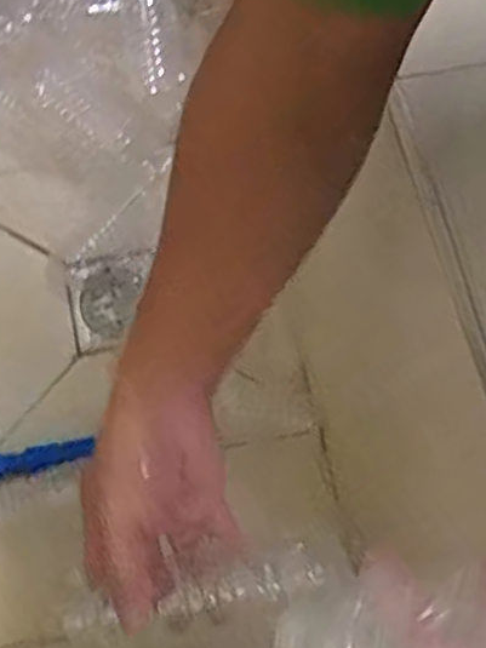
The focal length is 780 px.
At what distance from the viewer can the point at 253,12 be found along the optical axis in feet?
1.230

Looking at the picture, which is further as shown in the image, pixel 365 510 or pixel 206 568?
pixel 365 510

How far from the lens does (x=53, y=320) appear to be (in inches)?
31.60

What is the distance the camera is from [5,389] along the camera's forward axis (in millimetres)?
770

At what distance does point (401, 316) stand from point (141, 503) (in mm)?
431

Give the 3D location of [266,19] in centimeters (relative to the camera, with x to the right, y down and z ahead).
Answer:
(1.1, -14.8, 37.4)

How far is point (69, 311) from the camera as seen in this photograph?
80.9 cm

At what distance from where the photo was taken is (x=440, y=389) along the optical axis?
32.15 inches

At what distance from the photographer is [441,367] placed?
2.687 feet

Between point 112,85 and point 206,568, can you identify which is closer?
point 206,568

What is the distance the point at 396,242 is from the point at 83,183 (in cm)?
32.8

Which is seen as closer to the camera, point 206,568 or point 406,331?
point 206,568

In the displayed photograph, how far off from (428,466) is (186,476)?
0.402 metres

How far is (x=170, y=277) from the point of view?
16.59 inches

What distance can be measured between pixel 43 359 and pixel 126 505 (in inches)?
14.49

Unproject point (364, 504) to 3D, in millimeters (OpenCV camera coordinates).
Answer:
(108, 166, 774)

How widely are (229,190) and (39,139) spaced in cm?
46.0

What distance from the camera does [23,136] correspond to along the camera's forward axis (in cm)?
79.7

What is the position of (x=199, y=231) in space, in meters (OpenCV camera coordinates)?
(-0.024, -0.050, 0.416)

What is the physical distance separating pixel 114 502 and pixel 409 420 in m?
0.419

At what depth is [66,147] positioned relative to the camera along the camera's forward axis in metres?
0.808
